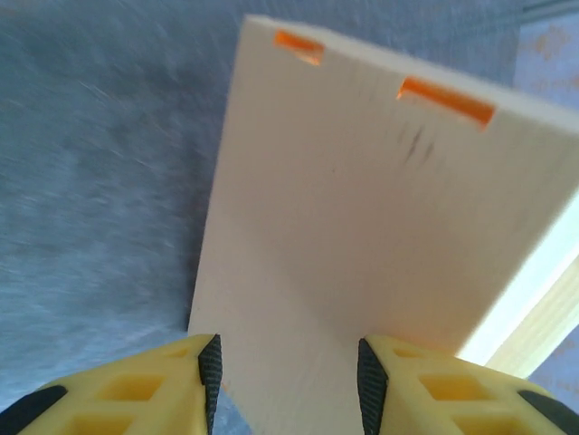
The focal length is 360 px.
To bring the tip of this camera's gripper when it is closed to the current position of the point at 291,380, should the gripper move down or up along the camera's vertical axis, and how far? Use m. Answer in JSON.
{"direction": "down", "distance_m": 0.024}

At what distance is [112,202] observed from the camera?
15.3 centimetres

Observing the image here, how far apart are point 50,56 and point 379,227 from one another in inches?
5.25

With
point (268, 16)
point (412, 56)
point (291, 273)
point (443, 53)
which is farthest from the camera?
point (443, 53)

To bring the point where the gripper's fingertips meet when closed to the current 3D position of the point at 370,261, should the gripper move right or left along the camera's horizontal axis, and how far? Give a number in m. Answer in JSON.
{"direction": "right", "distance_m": 0.022}

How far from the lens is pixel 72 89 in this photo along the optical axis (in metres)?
0.137

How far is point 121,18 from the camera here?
0.147m

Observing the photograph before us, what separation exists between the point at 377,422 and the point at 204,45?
0.570 feet

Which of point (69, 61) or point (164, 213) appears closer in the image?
point (69, 61)

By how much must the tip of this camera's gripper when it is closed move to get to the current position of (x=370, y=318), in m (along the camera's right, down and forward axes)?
(0.023, -0.007, 0.006)

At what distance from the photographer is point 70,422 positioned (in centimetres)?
5.5

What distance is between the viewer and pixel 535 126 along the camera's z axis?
0.066 meters

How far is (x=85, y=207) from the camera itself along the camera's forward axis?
0.478ft

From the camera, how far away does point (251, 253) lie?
13.4 centimetres

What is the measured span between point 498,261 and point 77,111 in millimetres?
151

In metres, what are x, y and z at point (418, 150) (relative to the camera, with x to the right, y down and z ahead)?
(0.031, -0.016, 0.082)

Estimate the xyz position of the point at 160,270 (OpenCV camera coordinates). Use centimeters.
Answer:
(-6.1, 2.5, 17.3)

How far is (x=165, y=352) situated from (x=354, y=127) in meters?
0.071

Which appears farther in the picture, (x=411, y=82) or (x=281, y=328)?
(x=281, y=328)

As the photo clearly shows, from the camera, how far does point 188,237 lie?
18.2 cm

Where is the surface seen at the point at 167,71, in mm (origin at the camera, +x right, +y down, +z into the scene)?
(-54, -68, 164)

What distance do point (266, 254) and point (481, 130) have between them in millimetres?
78

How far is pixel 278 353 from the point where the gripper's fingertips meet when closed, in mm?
42

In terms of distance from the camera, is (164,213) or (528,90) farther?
(528,90)

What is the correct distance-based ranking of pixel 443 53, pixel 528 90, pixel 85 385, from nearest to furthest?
pixel 85 385
pixel 443 53
pixel 528 90

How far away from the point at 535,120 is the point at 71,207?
0.154m

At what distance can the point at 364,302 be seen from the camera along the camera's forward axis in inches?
3.94
